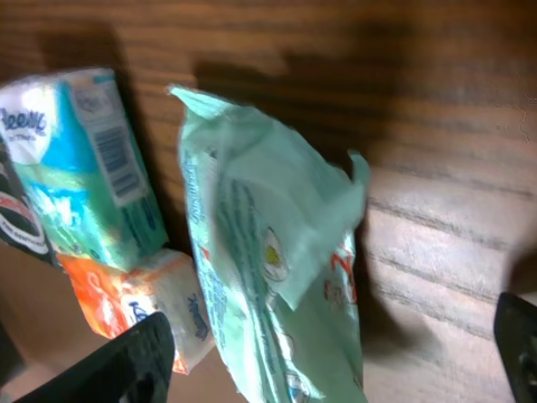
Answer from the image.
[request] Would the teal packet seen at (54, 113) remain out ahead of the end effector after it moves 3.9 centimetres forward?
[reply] yes
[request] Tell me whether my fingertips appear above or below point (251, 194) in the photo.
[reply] below
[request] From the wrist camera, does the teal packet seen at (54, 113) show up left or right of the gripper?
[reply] left
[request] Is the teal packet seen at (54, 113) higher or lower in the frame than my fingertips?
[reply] higher
